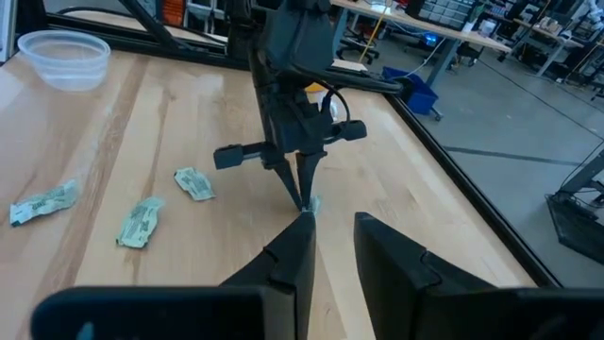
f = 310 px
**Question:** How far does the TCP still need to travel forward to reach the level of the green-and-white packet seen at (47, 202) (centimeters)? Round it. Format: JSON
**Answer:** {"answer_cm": 17}

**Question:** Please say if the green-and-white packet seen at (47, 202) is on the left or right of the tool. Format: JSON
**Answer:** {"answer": "left"}

